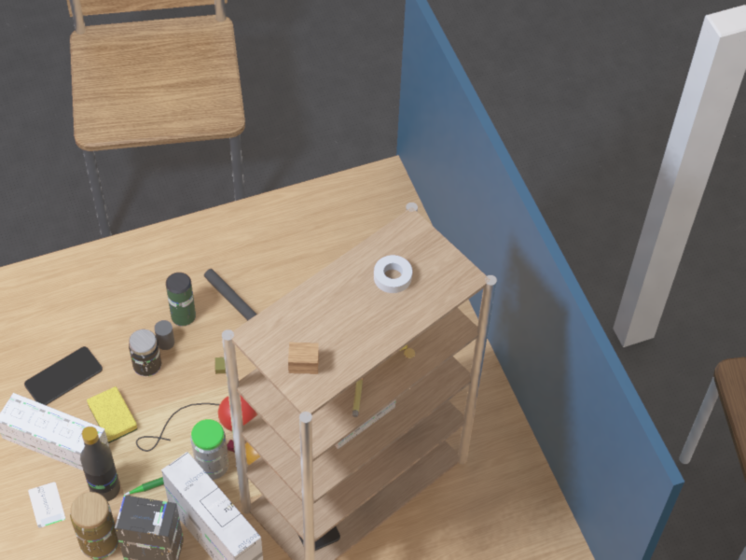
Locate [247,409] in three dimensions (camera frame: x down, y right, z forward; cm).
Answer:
(25.7, -25.0, 300.3)

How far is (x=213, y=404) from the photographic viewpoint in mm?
3078

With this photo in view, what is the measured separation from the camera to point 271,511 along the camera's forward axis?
2944mm

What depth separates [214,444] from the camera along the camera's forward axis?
2876 mm

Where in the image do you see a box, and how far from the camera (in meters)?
[210, 512], 2.773 meters

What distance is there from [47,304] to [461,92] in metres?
1.008

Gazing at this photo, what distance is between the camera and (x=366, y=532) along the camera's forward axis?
2.924 m

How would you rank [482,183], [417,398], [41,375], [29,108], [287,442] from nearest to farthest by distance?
1. [287,442]
2. [417,398]
3. [482,183]
4. [41,375]
5. [29,108]

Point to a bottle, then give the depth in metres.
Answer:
(99, 465), 2.836 metres

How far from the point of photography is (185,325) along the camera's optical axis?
317.8cm

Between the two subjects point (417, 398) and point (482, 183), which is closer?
point (417, 398)

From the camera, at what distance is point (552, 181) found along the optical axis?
4.413 meters

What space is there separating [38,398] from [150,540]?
47.0 centimetres

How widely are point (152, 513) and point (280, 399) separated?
40.9cm

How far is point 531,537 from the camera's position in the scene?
115.63 inches

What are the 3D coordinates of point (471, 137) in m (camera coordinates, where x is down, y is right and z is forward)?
(-0.273, 0.189, 2.898)

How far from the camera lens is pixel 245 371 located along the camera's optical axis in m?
3.128

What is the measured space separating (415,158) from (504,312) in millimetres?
485

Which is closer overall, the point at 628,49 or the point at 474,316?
the point at 474,316
